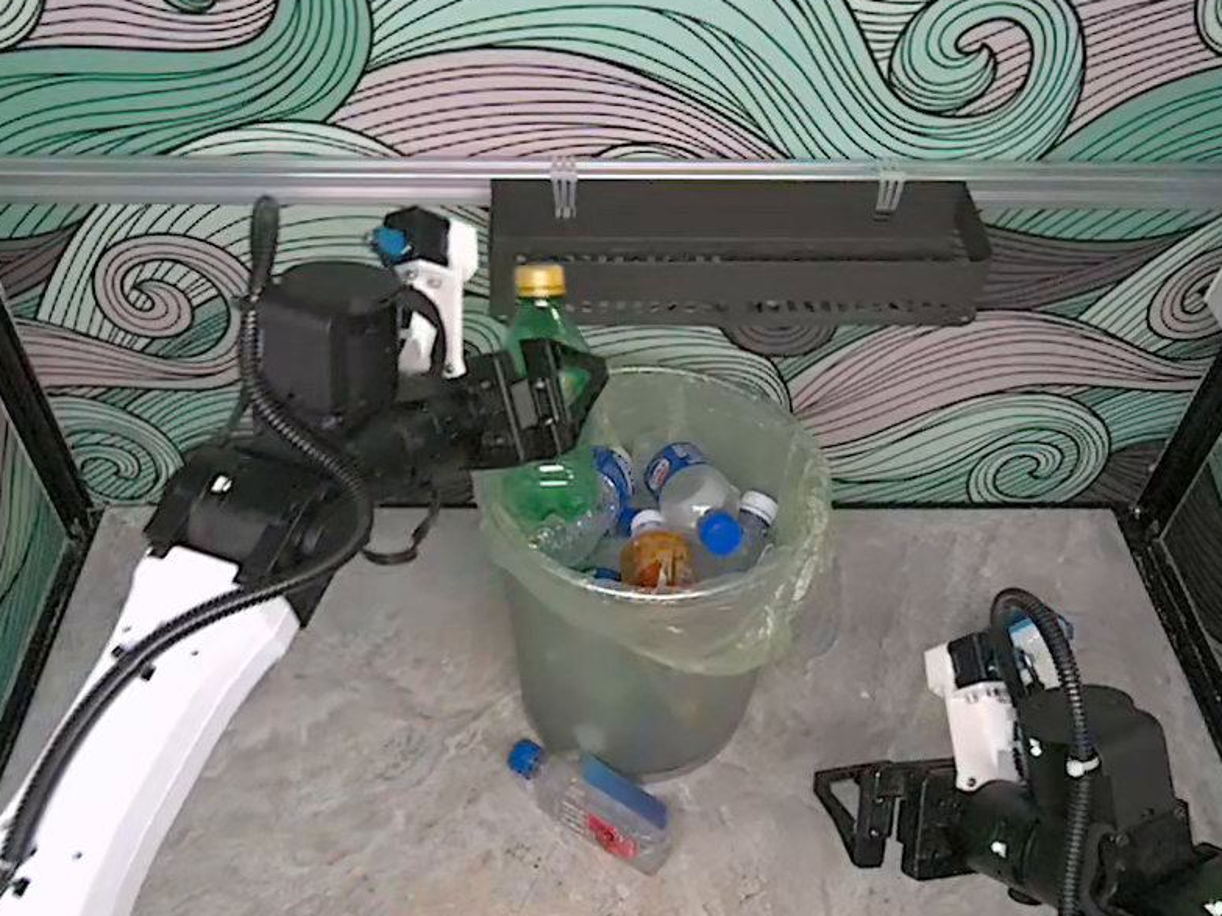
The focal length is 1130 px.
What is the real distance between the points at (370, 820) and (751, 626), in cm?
39.2
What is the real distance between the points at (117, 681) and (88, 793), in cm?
4.7
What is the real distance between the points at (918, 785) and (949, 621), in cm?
51.7
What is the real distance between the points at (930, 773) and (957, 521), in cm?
62.1
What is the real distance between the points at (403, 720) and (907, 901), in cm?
47.4
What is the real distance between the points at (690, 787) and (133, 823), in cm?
62.7
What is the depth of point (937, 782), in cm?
66.8
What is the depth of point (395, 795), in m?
1.011
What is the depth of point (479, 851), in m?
0.973
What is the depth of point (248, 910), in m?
0.936
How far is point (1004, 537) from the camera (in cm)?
121.3
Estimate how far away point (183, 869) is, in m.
0.966
